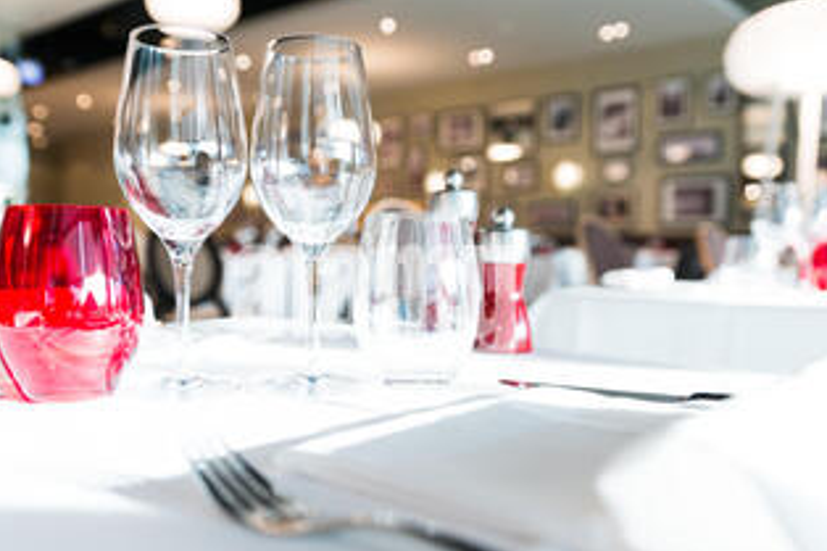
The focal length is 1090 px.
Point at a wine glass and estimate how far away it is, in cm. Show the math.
Pixel: (180, 148)
Edge pixels: (177, 27), (185, 388)
Span in pixels = √((185 - 177)² + (388 - 27)²) = 361 px
Actual span ≈ 18.6 cm
Depth = focal length × actual span / span in pixels = 1090 × 18.6 / 361 = 56.2 cm
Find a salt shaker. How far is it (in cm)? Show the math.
Pixel: (504, 286)
Edge pixels: (504, 206), (504, 351)
Span in pixels = 351 - 206 = 145 px
Actual span ≈ 9.9 cm
Depth = focal length × actual span / span in pixels = 1090 × 9.9 / 145 = 74.4 cm
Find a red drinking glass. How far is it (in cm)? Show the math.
Pixel: (67, 299)
Edge pixels: (64, 399), (67, 206)
Span in pixels = √((67 - 64)² + (399 - 206)²) = 193 px
Actual span ≈ 9.1 cm
Depth = focal length × actual span / span in pixels = 1090 × 9.1 / 193 = 51.4 cm
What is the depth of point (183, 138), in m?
0.56
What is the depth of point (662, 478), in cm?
31.7
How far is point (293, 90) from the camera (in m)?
0.57
